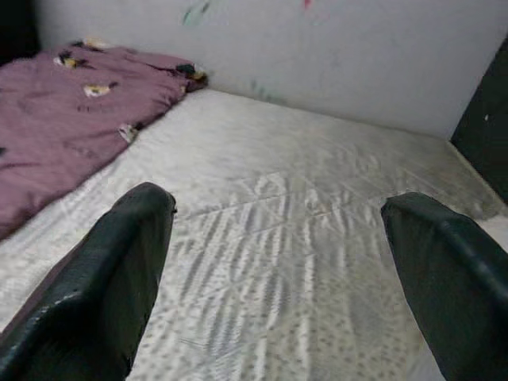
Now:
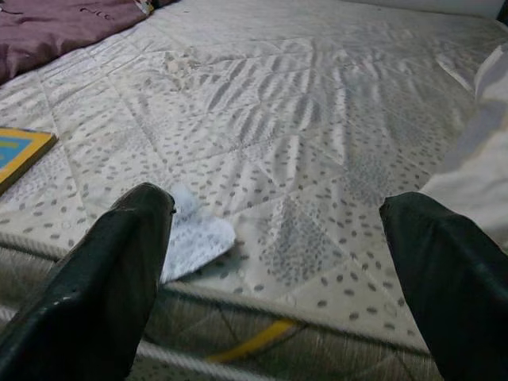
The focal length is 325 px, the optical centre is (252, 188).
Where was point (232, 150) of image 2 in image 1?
[199, 368]
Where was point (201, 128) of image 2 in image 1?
[170, 332]
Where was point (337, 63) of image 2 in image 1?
[308, 212]
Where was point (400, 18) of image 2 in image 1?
[367, 139]
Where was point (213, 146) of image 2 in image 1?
[181, 362]
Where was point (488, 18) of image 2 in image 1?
[443, 139]
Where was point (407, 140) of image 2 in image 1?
[369, 336]
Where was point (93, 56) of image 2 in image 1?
[70, 212]
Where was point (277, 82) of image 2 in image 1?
[249, 249]
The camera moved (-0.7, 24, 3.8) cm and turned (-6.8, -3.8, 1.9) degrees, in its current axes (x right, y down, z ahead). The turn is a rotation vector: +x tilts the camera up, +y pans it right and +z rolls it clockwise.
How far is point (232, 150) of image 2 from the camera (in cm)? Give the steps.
In image 1: (199, 368)
Lens distortion: small
Corrected for the turn = (199, 368) rotated by (6.8, 3.8, -1.9) degrees = (228, 321)
Disparity in y = 321 - 150 = 171 px
Pixels from centre = 321 - 188 = 133 px
Depth = (focal length * move down - pixels from centre * move ahead) / disparity = (325 * 24 - 133 * 3.8) / 171 = (7800 - 505.4) / 171 = 7294.6 / 171 = 42.7 cm
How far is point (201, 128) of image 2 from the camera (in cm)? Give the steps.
In image 1: (170, 332)
Lens distortion: small
Corrected for the turn = (170, 332) rotated by (6.8, 3.8, -1.9) degrees = (200, 288)
Disparity in y = 288 - 128 = 160 px
Pixels from centre = 288 - 188 = 100 px
Depth = (focal length * move down - pixels from centre * move ahead) / disparity = (325 * 24 - 100 * 3.8) / 160 = (7800 - 380) / 160 = 7420 / 160 = 46.4 cm
